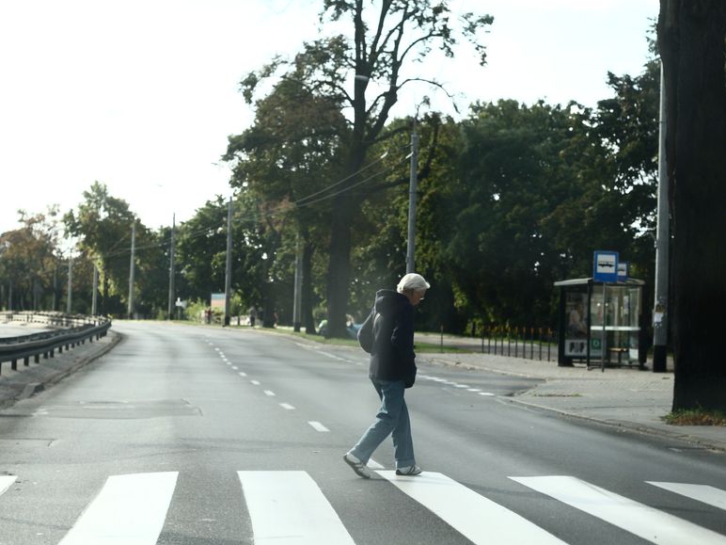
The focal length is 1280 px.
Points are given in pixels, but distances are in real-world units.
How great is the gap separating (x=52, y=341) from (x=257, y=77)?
82.4ft

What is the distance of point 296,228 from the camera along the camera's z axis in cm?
5977

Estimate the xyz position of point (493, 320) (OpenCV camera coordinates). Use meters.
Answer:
(7.69, 2.83, 75.37)

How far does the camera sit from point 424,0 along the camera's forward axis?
53.5m

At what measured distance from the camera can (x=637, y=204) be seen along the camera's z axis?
56296mm

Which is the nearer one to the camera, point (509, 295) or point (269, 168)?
point (269, 168)

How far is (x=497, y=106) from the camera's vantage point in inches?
2962

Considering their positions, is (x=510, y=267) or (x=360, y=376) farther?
(x=510, y=267)

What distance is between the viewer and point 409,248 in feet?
151

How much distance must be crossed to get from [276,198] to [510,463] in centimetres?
4580

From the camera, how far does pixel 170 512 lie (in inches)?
347

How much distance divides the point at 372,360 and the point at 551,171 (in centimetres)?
6022

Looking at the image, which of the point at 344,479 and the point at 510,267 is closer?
the point at 344,479

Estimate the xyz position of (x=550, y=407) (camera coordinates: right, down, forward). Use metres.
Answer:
(3.10, 2.22, 21.06)

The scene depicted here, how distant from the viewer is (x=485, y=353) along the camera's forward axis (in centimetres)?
4820

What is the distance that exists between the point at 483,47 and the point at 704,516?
151 ft

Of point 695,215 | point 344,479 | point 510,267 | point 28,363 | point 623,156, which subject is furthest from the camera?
point 510,267

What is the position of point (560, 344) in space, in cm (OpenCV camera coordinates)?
(591, 216, 3805)

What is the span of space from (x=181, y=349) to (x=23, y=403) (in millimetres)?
25647

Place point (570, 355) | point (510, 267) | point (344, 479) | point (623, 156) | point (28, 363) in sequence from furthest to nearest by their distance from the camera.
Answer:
point (510, 267) → point (623, 156) → point (570, 355) → point (28, 363) → point (344, 479)

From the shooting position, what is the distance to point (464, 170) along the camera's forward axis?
7257 centimetres

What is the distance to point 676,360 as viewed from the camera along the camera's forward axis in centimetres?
1855

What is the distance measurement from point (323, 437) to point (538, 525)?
260 inches
